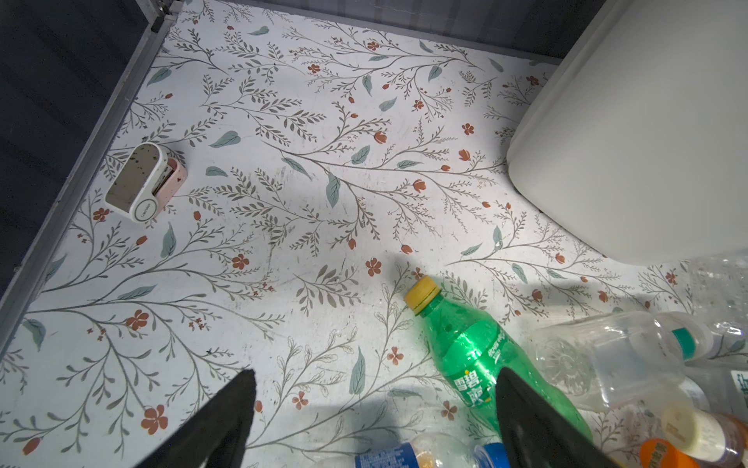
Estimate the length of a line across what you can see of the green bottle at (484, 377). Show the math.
Actual span ≈ 5.8 cm
Edge pixels: (462, 399), (519, 346)
Span in pixels = √((519 - 462)² + (399 - 346)²) = 78 px
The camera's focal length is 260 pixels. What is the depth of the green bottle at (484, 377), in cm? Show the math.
Depth = focal length · actual span / span in pixels = 260 · 5.8 / 78 = 19.3 cm
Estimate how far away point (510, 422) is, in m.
0.084
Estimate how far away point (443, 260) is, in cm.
27.6
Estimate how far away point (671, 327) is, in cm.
23.7
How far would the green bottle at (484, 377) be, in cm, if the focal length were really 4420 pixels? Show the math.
Depth = focal length · actual span / span in pixels = 4420 · 5.8 / 78 = 328.7 cm
